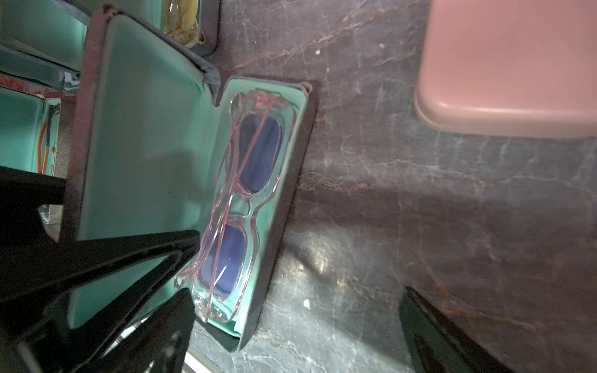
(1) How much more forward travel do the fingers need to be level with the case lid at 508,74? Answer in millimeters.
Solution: 16 millimeters
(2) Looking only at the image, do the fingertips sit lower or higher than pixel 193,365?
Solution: higher
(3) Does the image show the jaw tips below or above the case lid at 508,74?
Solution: below
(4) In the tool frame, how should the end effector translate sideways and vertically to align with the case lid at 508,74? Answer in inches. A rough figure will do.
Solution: 3 inches to the right; 3 inches up
